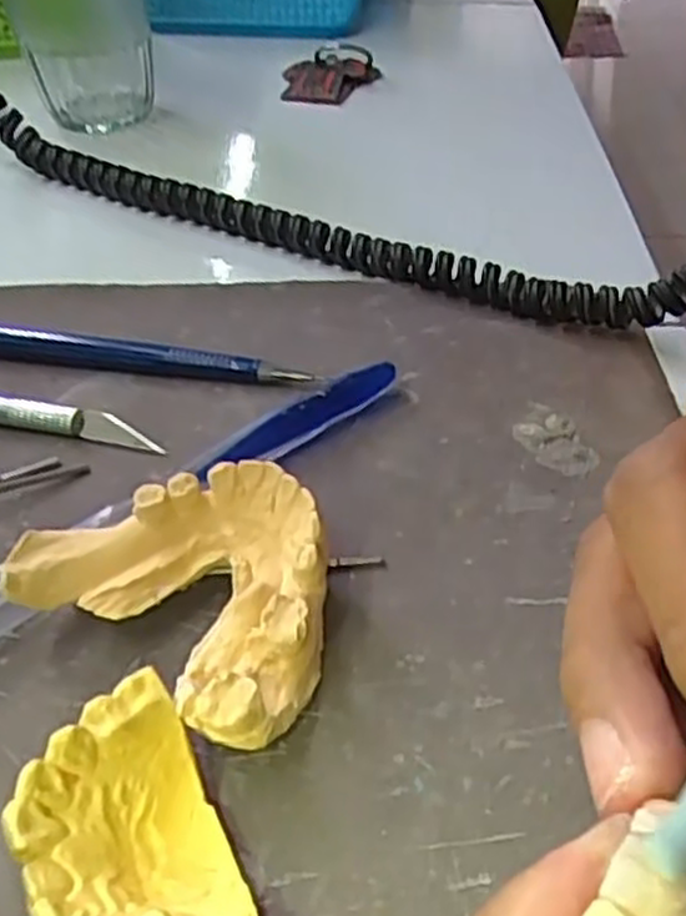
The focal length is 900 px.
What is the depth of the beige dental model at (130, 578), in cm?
19.8
